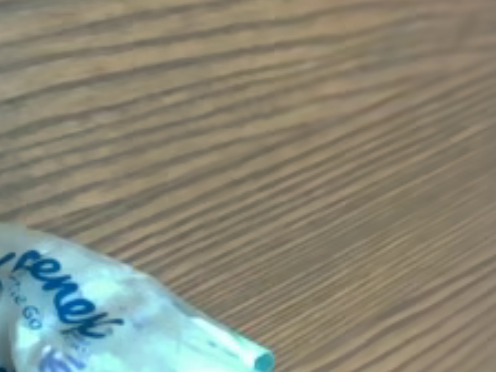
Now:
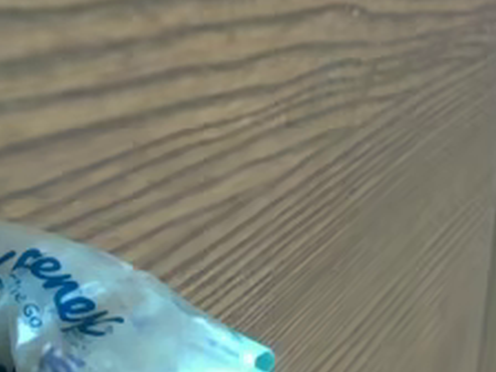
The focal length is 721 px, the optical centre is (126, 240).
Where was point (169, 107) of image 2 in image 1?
[228, 53]
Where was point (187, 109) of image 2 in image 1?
[246, 54]
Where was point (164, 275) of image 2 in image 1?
[236, 179]
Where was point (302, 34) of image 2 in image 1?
out of view
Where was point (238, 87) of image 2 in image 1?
[298, 38]
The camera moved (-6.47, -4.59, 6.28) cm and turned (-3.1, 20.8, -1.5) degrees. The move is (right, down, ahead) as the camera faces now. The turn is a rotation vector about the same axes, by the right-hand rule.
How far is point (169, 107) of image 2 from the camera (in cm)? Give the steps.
Match in image 1: (228, 53)
Lens distortion: small
With the camera's turn undone = (228, 53) rotated by (3.1, -20.8, 1.5) degrees = (-32, 7)
Shift in x = -32 − 169 = -201 px
Pixels from centre = -32 − 126 = -158 px
Depth = (focal length × move right − pixels from centre × move ahead) ÷ shift = (721 × (-6.47) − (-158) × 6.28) ÷ (-201) = (-4664.87 − (-992.24)) ÷ (-201) = -3672.63 ÷ (-201) = 18.3 cm
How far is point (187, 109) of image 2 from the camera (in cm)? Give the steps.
Match in image 1: (246, 54)
Lens distortion: small
With the camera's turn undone = (246, 54) rotated by (3.1, -20.8, 1.5) degrees = (-13, 10)
Shift in x = -13 − 187 = -200 px
Pixels from centre = -13 − 126 = -139 px
Depth = (focal length × move right − pixels from centre × move ahead) ÷ shift = (721 × (-6.47) − (-139) × 6.28) ÷ (-200) = (-4664.87 − (-872.92)) ÷ (-200) = -3791.95 ÷ (-200) = 19.0 cm
